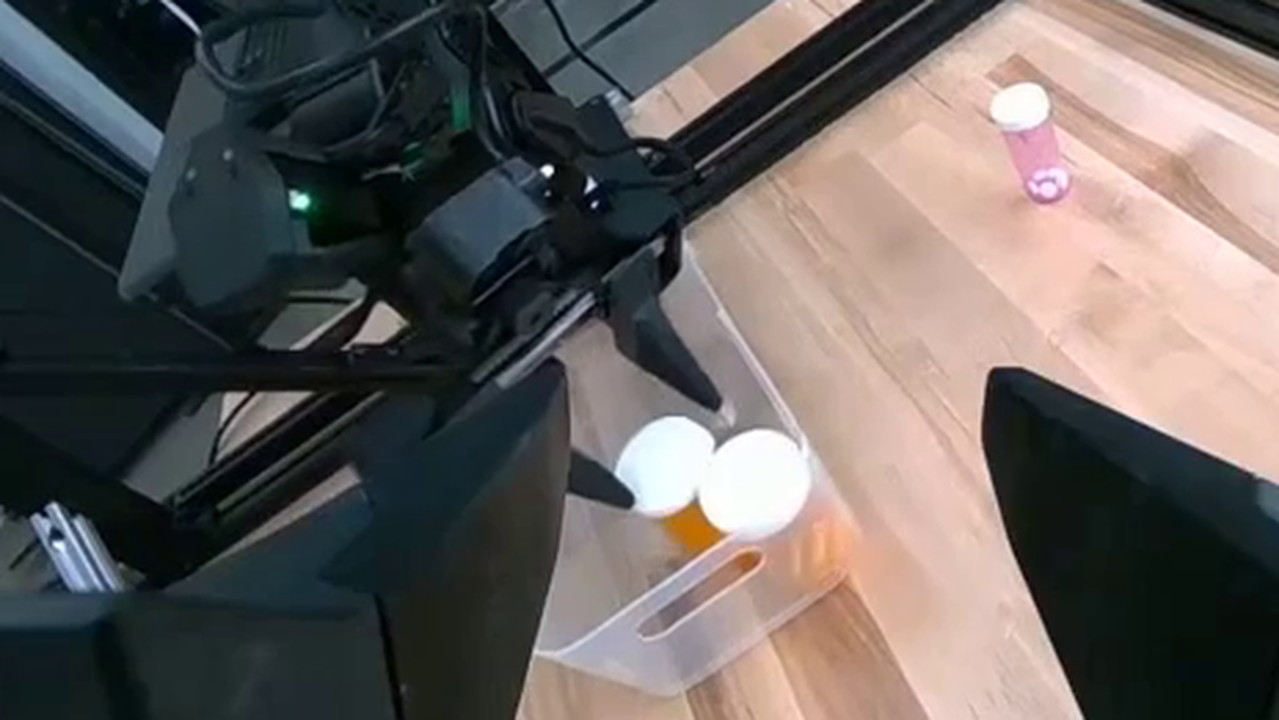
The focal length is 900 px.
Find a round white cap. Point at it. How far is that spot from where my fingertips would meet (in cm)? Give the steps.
Where the fingertips would meet: at (790, 402), depth ≈ 10.9 cm
Round white cap: at (665, 456), depth ≈ 37.2 cm
Forward = object depth − fingertip depth = 37.2 − 10.9 = 26.3 cm
Right of the fingertips ≈ -2.6 cm
Down from the fingertips ≈ 6.7 cm
Distance = √(forward² + right² + down²) = √(26.3² + (-2.6)² + 6.7²) = 27.3 cm
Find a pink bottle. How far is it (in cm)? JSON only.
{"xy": [1021, 111], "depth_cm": 43.2}
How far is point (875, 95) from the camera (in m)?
0.60
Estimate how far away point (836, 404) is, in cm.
45.0
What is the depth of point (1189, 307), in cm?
38.9
